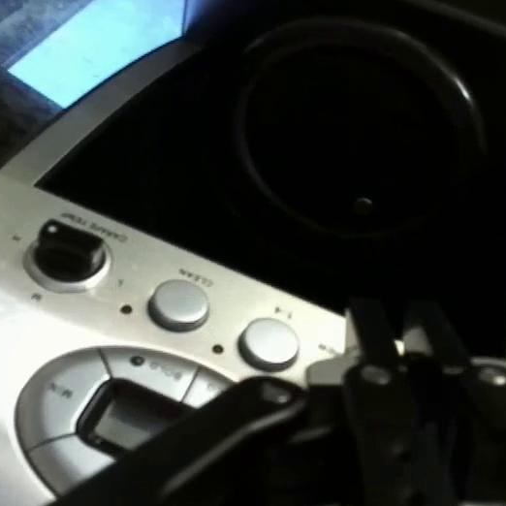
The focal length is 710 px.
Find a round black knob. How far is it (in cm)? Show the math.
Position in the image: (68, 255)
Edge pixels: (37, 243), (102, 267)
Apparent size = √((102 − 37)² + (267 − 243)²) = 69 px
Physical size ≈ 1.6 cm
Distance = focal length × physical size ÷ apparent size = 710 × 1.6 ÷ 69 = 16.5 cm
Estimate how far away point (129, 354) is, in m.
0.157
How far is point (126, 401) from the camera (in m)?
0.149
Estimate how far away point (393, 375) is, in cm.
12.9
